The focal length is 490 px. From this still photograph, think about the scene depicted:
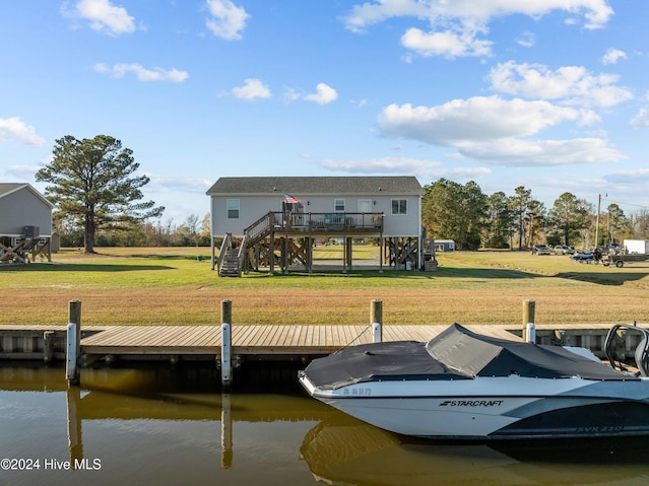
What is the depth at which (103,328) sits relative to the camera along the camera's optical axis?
445 inches

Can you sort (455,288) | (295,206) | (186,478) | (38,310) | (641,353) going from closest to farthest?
(186,478)
(641,353)
(38,310)
(455,288)
(295,206)

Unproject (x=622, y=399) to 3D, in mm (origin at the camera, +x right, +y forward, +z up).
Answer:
(4480, 7399, -2355)

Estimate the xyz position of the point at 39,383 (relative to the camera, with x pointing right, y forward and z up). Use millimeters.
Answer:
(-5741, 9877, -2821)

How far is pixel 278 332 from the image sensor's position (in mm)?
10858

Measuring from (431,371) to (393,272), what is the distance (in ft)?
79.6

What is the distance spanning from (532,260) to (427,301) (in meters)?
35.6

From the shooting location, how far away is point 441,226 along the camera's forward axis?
7839cm

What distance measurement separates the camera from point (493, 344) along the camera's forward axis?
25.5ft

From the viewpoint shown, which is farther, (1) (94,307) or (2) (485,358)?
(1) (94,307)

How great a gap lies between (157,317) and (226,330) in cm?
489

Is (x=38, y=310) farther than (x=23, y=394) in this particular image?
Yes

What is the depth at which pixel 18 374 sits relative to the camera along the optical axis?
33.7 ft

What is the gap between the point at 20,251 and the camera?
38852 mm

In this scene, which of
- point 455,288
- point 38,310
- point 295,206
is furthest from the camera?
point 295,206

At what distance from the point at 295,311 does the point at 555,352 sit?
7765 mm

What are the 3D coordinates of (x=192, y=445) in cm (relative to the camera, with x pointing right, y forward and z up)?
(-196, 731, -302)

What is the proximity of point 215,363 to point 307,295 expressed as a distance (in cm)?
778

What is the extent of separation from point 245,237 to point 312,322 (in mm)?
17762

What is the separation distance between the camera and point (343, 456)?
7.17 metres

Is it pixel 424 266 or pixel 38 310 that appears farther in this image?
pixel 424 266

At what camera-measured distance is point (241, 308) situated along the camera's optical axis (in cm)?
1497

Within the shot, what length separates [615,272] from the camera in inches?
1269
